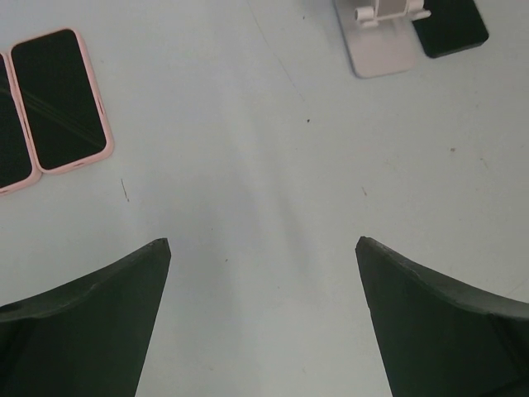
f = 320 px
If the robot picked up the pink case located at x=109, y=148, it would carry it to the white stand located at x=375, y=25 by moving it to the right in the frame.
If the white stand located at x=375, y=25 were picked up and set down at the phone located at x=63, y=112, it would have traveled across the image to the left.
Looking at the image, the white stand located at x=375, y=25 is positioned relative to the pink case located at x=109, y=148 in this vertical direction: up.
